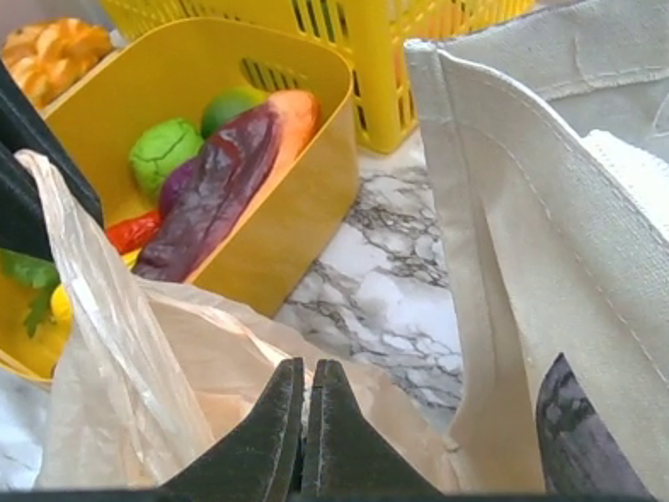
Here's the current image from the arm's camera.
Work out how far the spot at (33,431) is from the camera's viewpoint. [inches] Round it.
=> The distance from the camera to the spot at (33,431) is 19 inches.
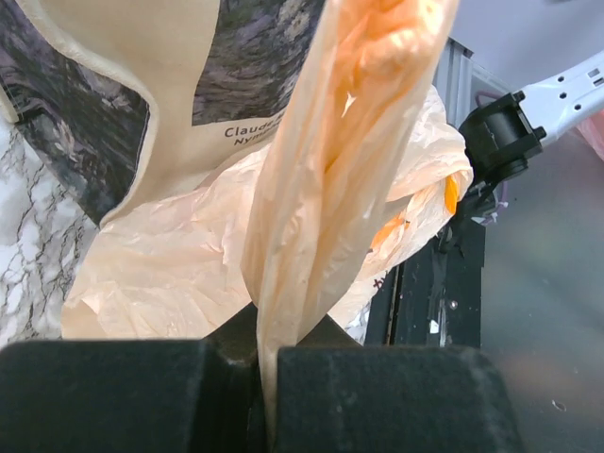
Work out how far the spot at (361,228) is from the camera's viewpoint. [inches] Round it.
=> The distance from the camera to the spot at (361,228) is 3 inches.
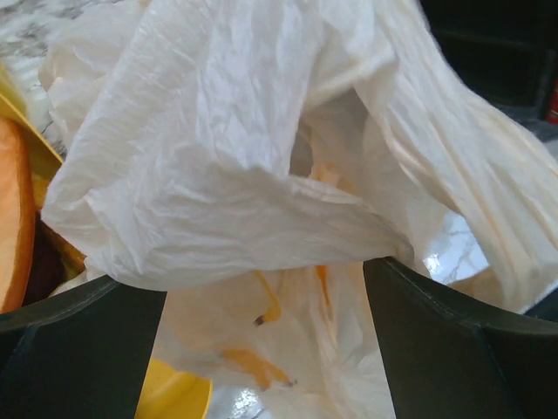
Work out how far the spot at (71,230) is from the camera's viewpoint. [inches] Round it.
=> The distance from the camera to the spot at (71,230) is 4 inches.
